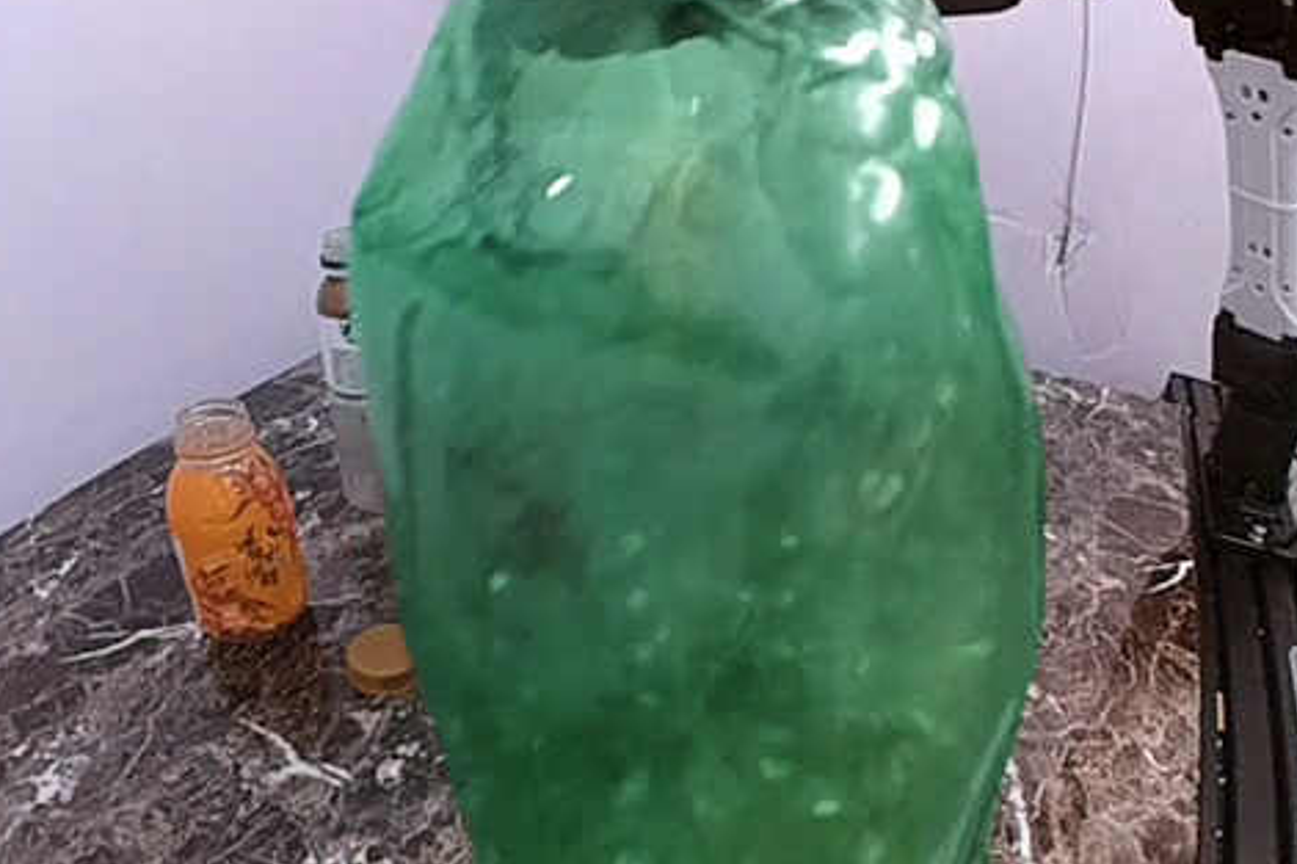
(1) With y growing downward, would a filter keeping objects whose y is greater than the y of the tan-gold cap located at (382, 672) keep the bottle located at (230, 509)?
Solution: No
(2) From the viewpoint of someone looking out from the camera, is the tan-gold cap located at (382, 672) on their left or right?
Solution: Left
(3) With the gripper at the image centre, which of its sides is less likely to bump the tan-gold cap located at (382, 672), right or left?
Solution: Right
